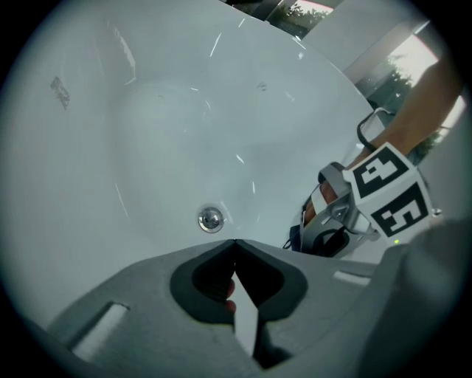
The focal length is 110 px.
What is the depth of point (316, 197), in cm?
15.2
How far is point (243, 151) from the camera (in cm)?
35.3
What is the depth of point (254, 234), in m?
0.299
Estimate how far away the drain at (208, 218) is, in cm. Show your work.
Actual span ≈ 7.4 cm
Edge pixels: (200, 210), (220, 229)
Span in pixels = √((220 - 200)² + (229 - 210)²) = 28 px
Distance from the camera = focal length · actual span / span in pixels = 110 · 7.4 / 28 = 29.1 cm
